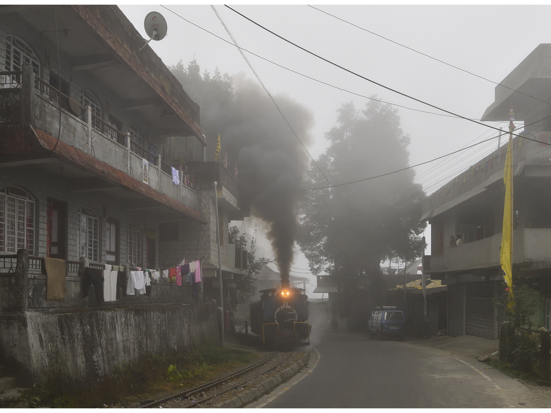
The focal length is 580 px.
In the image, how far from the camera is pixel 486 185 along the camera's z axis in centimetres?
2226

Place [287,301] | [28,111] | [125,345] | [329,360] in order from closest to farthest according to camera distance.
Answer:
[28,111]
[125,345]
[329,360]
[287,301]

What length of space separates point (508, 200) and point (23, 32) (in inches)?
571

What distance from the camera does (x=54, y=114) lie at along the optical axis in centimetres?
1136

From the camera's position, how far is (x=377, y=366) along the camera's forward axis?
1735 cm

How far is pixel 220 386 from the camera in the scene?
1372 cm

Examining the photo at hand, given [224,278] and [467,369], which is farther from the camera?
[224,278]

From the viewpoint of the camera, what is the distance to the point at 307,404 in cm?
1104

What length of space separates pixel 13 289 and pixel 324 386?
725 centimetres

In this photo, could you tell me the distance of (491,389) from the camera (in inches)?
501

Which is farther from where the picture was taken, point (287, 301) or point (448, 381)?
point (287, 301)

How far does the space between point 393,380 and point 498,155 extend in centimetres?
1159

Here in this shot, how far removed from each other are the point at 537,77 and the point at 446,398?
1450cm

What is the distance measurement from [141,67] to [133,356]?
802 cm

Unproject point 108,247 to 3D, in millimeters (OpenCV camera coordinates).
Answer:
(-5074, 1261, 17369)

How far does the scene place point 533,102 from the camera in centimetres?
2315

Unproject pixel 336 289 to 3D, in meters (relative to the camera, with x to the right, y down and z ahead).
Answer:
(5.42, 7.36, 51.25)

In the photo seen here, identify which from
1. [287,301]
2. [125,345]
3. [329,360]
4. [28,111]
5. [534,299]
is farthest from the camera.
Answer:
[287,301]

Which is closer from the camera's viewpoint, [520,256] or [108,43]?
[108,43]

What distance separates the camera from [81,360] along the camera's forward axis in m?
11.1

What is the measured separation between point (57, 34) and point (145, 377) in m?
8.20

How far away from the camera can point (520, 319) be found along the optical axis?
52.5ft

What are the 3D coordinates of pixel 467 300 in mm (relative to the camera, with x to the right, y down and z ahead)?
(9130, 4490, 27567)
